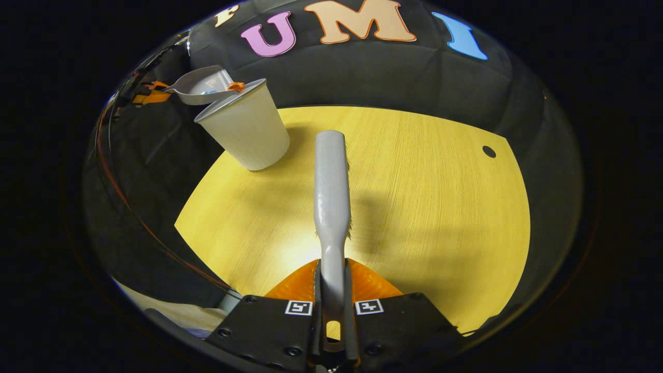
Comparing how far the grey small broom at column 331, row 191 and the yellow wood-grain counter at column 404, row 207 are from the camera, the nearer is the grey small broom.
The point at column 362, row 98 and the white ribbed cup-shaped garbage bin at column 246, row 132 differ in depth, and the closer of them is the white ribbed cup-shaped garbage bin at column 246, row 132.
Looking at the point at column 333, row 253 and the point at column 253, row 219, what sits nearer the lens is the point at column 333, row 253.
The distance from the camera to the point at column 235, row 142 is 9.8 in.
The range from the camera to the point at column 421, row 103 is 14.1 in.
